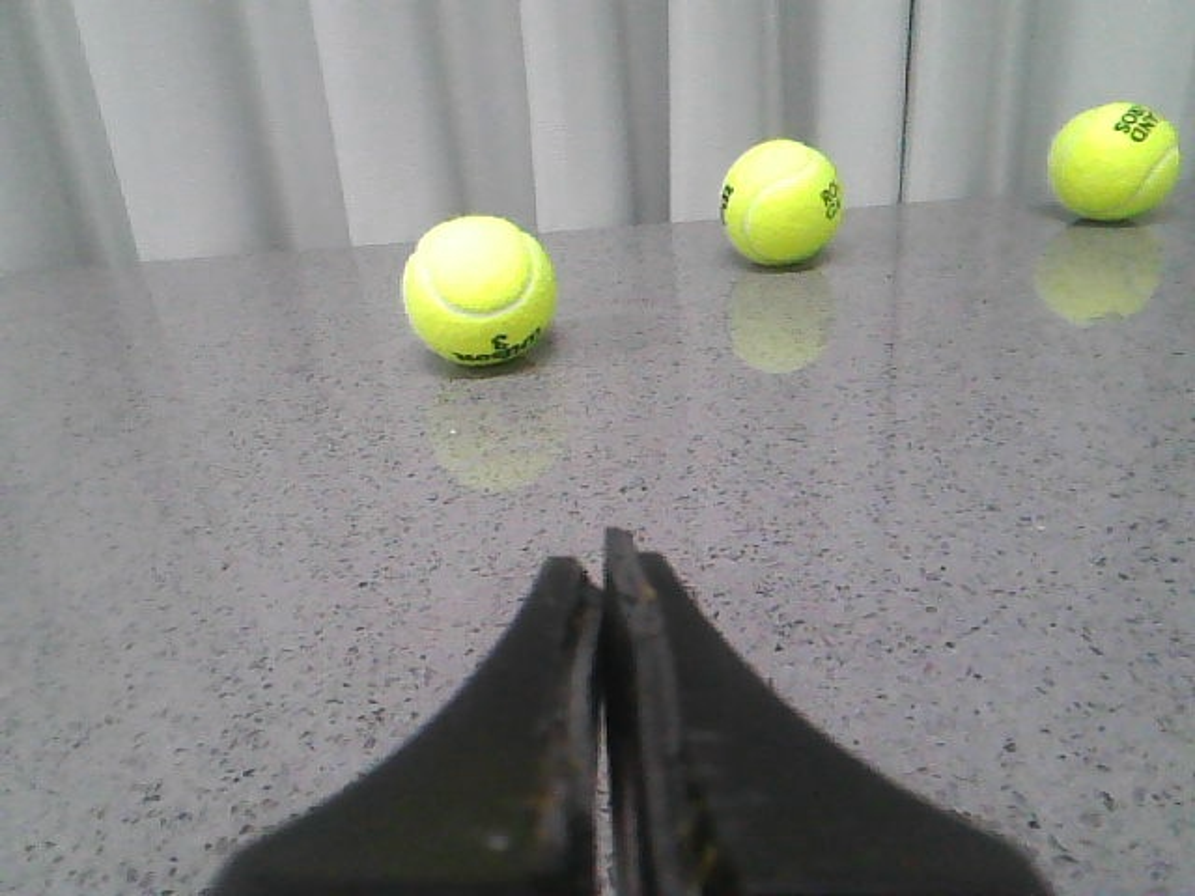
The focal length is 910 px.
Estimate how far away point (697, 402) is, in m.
0.366
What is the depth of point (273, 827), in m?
0.188
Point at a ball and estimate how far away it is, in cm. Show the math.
Location: (478, 279)
Edges: (402, 290), (555, 290)
Size in pixels = 555 - 402 = 153 px
Actual size ≈ 6.7 cm
Depth = focal length × actual size / size in pixels = 910 × 6.7 / 153 = 39.8 cm
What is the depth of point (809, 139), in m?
0.637
